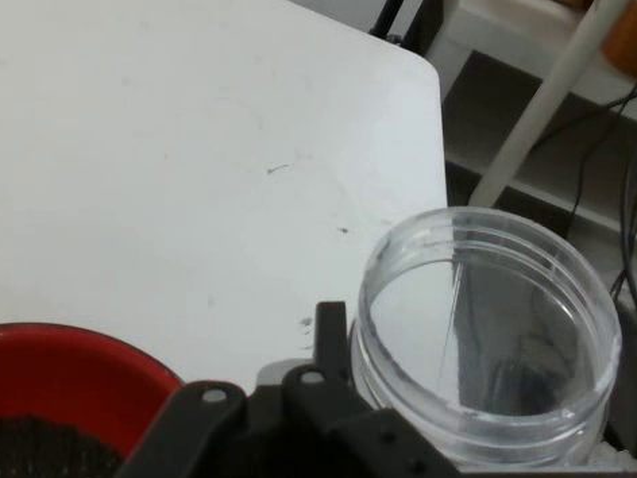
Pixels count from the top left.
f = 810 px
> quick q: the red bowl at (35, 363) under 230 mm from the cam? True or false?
False.
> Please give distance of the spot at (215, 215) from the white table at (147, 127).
About 90 mm.
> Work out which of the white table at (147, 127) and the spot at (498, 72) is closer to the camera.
The white table at (147, 127).
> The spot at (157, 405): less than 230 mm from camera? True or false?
False.
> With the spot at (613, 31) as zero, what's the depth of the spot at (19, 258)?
About -733 mm.
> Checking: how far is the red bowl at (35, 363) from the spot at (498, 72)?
About 1413 mm.
